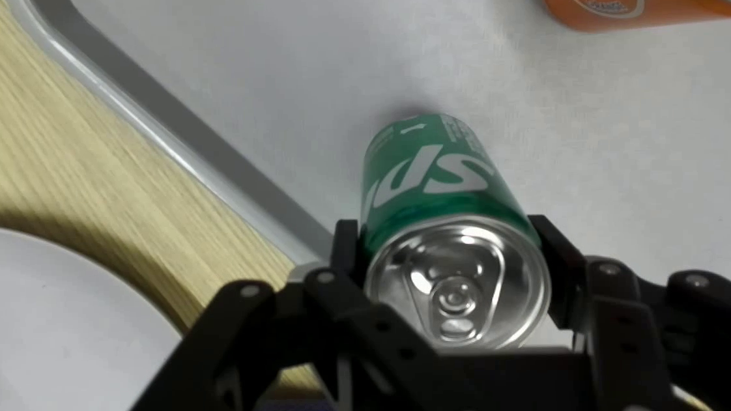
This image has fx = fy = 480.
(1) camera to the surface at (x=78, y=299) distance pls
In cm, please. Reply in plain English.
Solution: Relative to the camera, the surface at (x=78, y=299) sits at a depth of 26.7 centimetres.
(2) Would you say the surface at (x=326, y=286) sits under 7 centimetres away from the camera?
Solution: Nope
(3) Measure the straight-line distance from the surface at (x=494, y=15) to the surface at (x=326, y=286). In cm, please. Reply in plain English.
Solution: The distance of the surface at (x=494, y=15) from the surface at (x=326, y=286) is about 16.7 centimetres.
